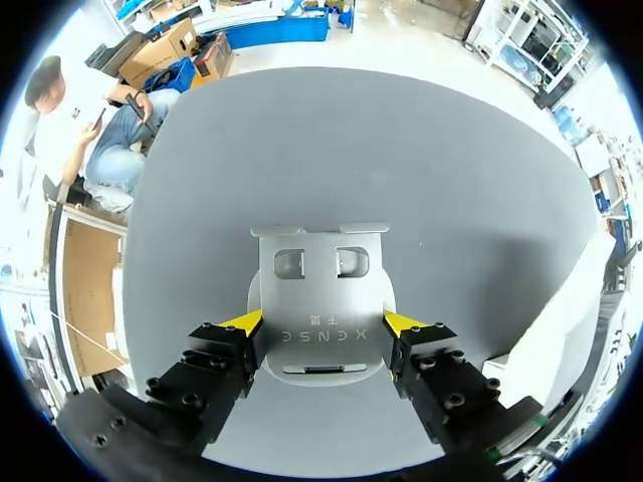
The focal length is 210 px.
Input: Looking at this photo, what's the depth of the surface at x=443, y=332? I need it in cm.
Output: About 7.1 cm
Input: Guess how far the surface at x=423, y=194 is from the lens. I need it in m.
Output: About 0.213 m
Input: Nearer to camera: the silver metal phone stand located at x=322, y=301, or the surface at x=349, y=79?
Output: The silver metal phone stand located at x=322, y=301
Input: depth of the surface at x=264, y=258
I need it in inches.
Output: About 3.9 in
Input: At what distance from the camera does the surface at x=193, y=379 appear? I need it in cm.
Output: About 4.9 cm
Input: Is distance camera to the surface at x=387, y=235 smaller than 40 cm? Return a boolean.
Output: True
